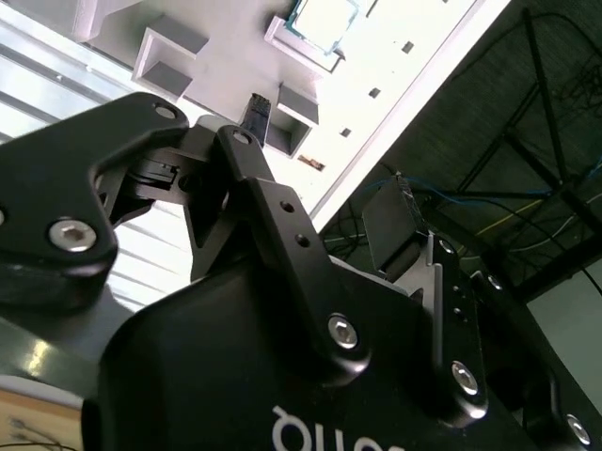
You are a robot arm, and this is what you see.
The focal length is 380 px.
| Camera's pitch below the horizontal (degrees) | 49 |
